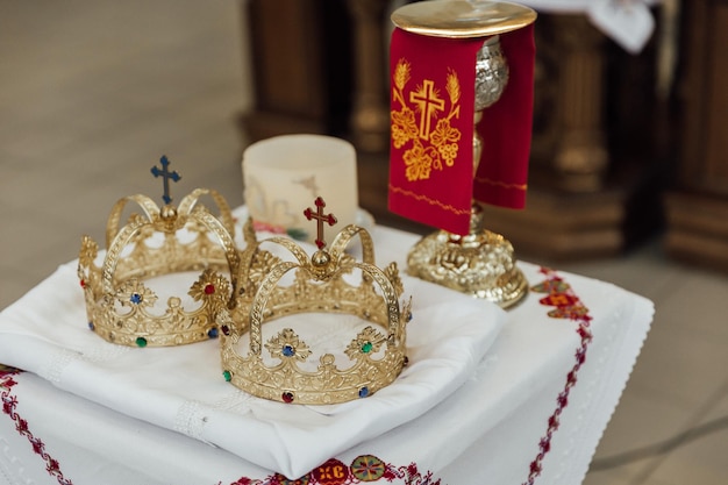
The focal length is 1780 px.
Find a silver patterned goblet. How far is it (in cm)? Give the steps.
Position in the image: (479, 245)
Edges: (468, 292), (493, 36)
Apparent size = √((493 − 468)² + (292 − 36)²) = 257 px
Actual size ≈ 26.8 cm
Distance = focal length × actual size ÷ apparent size = 1780 × 26.8 ÷ 257 = 185.6 cm
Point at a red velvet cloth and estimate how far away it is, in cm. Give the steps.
Position in the image: (451, 128)
Edges: (449, 230), (461, 40)
Apparent size = √((461 − 449)² + (230 − 40)²) = 190 px
Actual size ≈ 19.3 cm
Distance = focal length × actual size ÷ apparent size = 1780 × 19.3 ÷ 190 = 180.8 cm
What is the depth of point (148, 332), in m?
1.727
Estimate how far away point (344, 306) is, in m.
1.798
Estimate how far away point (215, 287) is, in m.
1.722
